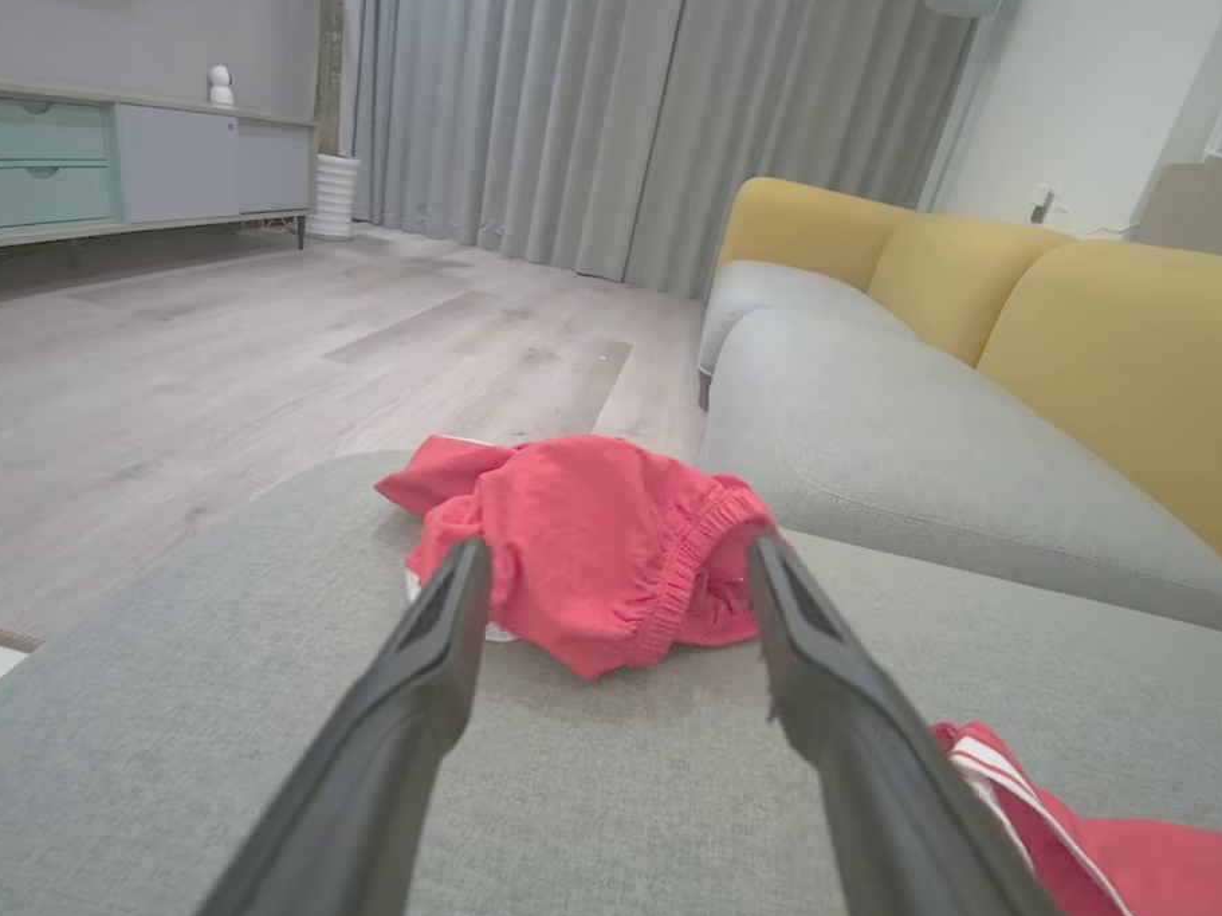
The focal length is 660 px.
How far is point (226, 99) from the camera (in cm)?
248.7
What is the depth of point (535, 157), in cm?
348.0
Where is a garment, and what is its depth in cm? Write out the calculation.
Location: (617, 533)
Edges: (549, 650), (588, 435)
Size in the image = √((588 - 549)² + (650 - 435)²) = 219 px
True size ≈ 10.0 cm
Depth = focal length × true size / size in the image = 660 × 10.0 / 219 = 30.1 cm
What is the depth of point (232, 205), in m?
2.244
